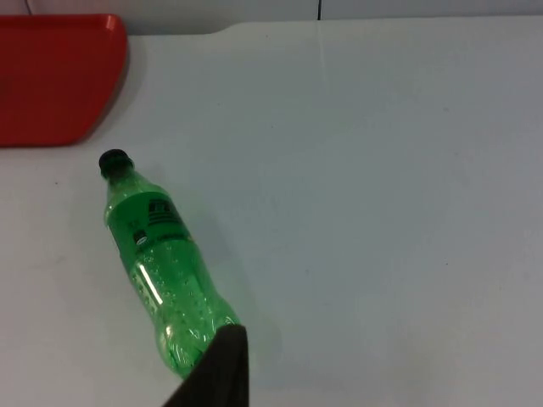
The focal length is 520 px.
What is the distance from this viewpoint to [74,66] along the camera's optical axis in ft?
2.140

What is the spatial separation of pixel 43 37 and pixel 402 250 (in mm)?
546

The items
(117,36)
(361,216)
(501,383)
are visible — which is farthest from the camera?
(117,36)

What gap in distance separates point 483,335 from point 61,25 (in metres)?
0.641

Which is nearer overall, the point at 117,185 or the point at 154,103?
the point at 117,185

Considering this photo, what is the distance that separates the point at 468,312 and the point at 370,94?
29.4 centimetres

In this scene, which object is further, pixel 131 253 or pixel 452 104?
pixel 452 104

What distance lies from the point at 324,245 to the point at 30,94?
40.1cm

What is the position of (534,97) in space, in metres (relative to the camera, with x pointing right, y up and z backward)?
(0.305, 0.140, -0.605)

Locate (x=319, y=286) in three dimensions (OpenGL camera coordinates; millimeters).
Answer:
(43, -59, -450)

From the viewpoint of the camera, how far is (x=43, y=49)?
2.216ft

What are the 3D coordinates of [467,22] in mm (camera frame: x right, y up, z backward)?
(267, 266, -709)

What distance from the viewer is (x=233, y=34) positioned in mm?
701

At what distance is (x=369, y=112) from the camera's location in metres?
0.595

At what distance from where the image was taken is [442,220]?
0.493 meters

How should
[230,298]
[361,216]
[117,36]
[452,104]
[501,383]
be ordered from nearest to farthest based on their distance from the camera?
[501,383]
[230,298]
[361,216]
[452,104]
[117,36]

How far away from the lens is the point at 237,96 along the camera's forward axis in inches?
24.33

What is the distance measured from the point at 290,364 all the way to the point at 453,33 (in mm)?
513

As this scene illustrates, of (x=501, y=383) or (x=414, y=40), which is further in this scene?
(x=414, y=40)

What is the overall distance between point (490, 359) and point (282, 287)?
0.570 feet

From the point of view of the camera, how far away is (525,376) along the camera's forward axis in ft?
1.299

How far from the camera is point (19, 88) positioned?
0.625 meters

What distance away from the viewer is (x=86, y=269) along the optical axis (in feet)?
1.528
